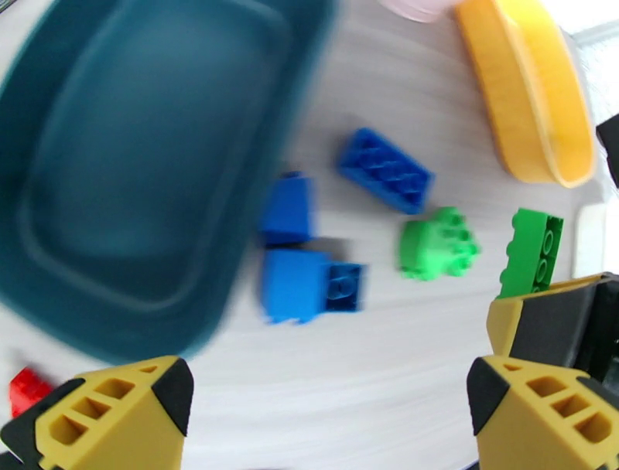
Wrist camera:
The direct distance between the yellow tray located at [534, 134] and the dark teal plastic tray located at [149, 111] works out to 30 cm.
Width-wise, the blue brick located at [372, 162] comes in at 4 cm.
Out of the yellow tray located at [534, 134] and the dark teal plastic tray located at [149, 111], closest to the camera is the dark teal plastic tray.
